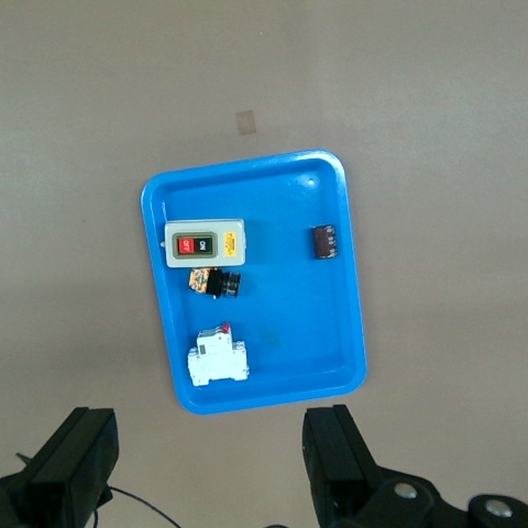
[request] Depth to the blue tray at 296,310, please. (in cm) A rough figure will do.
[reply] Along the camera's viewing axis, the blue tray at 296,310 is 60 centimetres out.
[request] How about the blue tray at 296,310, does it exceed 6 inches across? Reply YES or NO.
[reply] YES
